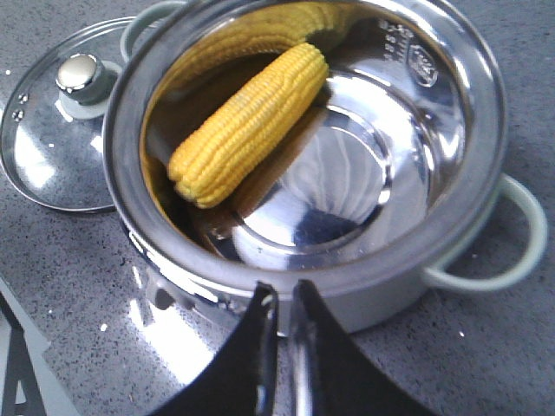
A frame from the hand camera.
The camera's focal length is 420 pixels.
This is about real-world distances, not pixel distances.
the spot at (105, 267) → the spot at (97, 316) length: 4.2 cm
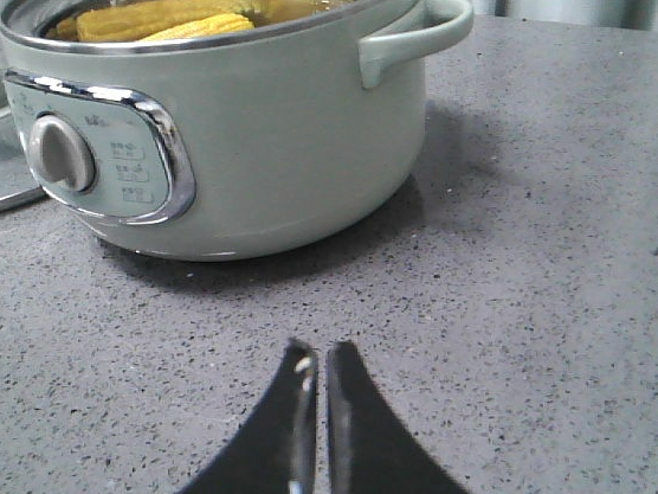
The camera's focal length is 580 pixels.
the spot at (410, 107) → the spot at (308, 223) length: 8.8 cm
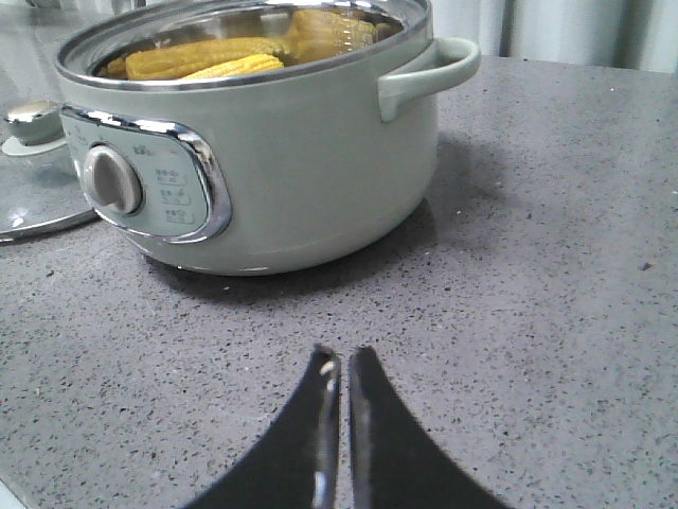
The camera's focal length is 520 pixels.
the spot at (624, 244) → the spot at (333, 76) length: 21.5 cm
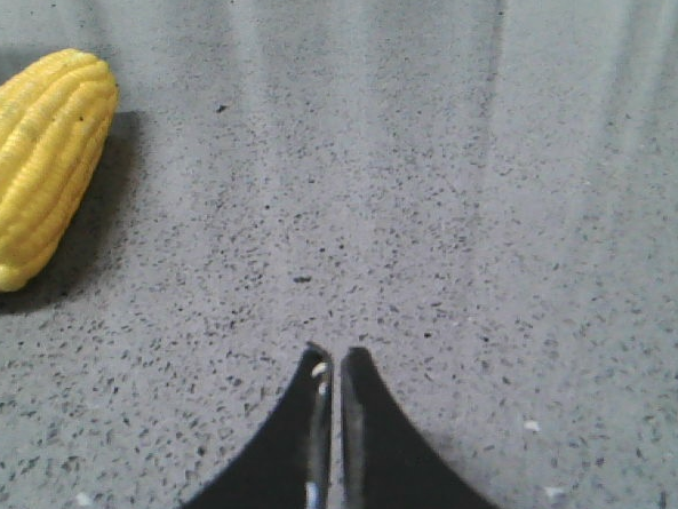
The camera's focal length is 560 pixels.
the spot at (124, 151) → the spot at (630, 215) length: 23.5 cm
